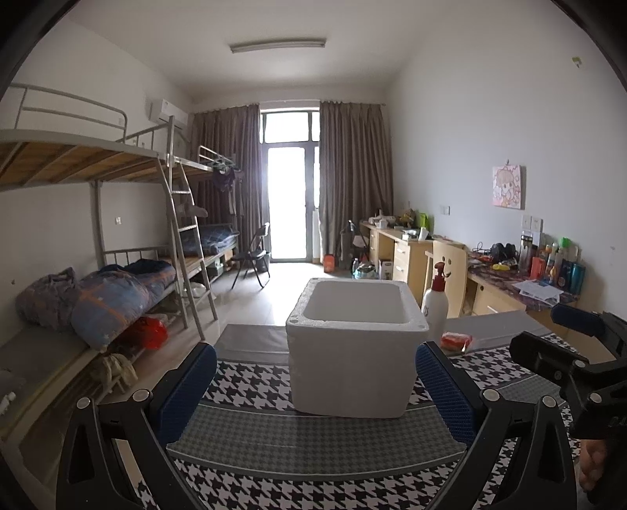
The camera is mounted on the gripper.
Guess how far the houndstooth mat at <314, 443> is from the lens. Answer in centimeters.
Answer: Depth: 26.9cm.
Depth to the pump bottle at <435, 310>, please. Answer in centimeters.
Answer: Somewhere near 40.6cm.
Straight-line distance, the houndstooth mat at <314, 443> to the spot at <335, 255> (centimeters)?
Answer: About 354.3cm.
